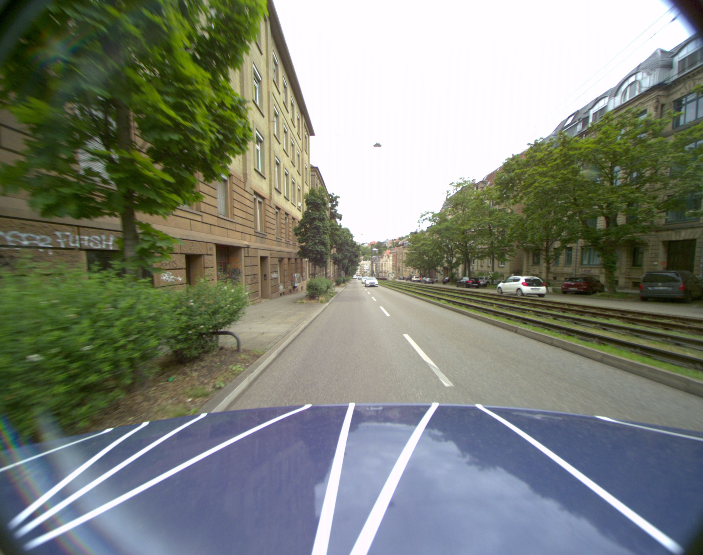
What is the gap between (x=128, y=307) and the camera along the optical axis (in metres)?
1.99

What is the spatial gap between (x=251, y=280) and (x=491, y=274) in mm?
28742

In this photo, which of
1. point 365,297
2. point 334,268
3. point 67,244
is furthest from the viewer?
point 334,268

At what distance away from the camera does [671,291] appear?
13.5 meters

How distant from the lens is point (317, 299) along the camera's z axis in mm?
14038

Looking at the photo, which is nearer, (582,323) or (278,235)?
(582,323)

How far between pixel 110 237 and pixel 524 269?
40.8 meters

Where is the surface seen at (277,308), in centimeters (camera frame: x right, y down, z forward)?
(-356, 134, 1173)

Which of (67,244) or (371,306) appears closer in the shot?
(67,244)

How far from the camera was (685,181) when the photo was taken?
12.7 m

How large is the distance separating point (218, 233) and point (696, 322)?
1536 cm

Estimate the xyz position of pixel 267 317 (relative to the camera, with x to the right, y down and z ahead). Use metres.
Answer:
(-3.26, 1.40, 9.39)

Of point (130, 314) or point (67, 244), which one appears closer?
point (130, 314)

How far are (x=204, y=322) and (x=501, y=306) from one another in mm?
11516

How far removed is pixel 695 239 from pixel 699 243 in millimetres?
325

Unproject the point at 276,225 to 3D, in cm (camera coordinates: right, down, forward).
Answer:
(-537, -390, 1744)

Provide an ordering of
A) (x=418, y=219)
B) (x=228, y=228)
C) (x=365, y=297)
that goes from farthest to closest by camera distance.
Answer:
(x=418, y=219), (x=365, y=297), (x=228, y=228)

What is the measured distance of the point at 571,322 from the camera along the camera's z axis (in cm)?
739

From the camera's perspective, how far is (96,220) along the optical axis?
227cm

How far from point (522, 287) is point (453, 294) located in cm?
479

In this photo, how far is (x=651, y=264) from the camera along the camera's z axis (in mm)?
19344

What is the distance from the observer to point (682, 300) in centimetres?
1345

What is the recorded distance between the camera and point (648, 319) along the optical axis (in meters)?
7.79
